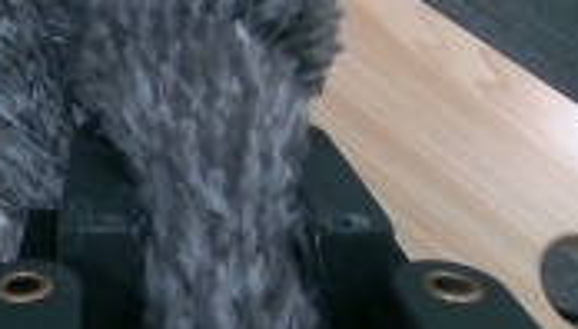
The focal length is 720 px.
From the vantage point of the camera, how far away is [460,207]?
1.208 ft

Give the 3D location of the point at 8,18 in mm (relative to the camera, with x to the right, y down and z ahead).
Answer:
(-43, -23, 106)

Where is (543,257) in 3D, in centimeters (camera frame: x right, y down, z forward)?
(11.3, 4.2, 36.7)

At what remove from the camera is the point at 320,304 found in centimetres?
7.8

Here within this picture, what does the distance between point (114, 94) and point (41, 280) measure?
24mm

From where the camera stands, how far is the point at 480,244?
1.185 ft

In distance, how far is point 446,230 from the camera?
1.183ft

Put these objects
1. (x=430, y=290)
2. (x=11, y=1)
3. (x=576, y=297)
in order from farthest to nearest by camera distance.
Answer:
(x=576, y=297) → (x=11, y=1) → (x=430, y=290)

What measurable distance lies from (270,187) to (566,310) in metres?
0.309

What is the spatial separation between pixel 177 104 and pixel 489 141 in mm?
330

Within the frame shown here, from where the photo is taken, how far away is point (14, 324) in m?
0.062

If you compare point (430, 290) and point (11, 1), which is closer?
point (430, 290)

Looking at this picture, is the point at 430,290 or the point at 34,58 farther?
the point at 34,58

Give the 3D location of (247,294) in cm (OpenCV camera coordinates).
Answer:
(-0.4, 1.3, 7.4)

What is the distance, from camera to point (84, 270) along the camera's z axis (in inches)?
2.90

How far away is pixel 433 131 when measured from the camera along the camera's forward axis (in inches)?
15.22

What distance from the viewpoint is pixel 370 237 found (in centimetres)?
7.9

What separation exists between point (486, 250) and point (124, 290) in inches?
11.99

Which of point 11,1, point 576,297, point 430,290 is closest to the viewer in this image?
point 430,290

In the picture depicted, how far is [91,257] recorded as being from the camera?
0.074 meters
